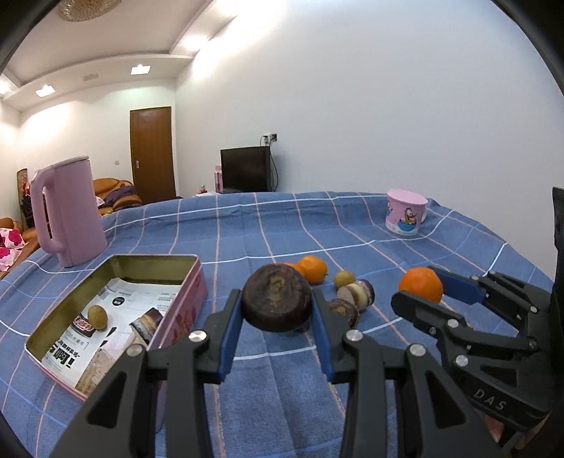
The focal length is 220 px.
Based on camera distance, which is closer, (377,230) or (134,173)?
(377,230)

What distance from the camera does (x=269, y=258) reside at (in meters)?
0.33

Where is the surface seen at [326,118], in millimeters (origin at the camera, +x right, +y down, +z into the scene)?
(337, -816, 1237)

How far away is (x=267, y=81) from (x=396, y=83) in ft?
3.80

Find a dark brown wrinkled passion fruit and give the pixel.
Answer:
(277, 298)

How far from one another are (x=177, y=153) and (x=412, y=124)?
4107mm

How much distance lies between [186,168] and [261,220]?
3.64 metres

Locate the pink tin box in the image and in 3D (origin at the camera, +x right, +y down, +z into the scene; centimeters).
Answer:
(192, 292), at (-8.5, 5.2, 20.3)

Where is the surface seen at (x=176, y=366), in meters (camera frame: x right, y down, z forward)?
(-0.034, 0.042, 0.058)

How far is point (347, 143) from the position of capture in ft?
3.89

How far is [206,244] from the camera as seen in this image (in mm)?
384

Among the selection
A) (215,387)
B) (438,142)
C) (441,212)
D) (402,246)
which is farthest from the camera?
(438,142)

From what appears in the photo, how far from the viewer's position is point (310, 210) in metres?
0.48

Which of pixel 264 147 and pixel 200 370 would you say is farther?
pixel 264 147

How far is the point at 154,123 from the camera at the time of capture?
3281 millimetres

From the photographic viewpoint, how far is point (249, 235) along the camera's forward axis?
0.42 m

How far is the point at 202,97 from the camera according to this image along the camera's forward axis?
246.1 centimetres

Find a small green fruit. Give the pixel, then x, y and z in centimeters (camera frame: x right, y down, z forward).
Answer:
[344,278], at (8.3, 4.5, 24.6)

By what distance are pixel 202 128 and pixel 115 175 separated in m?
2.05

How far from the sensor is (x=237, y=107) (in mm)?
1934

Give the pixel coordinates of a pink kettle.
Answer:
(67, 215)
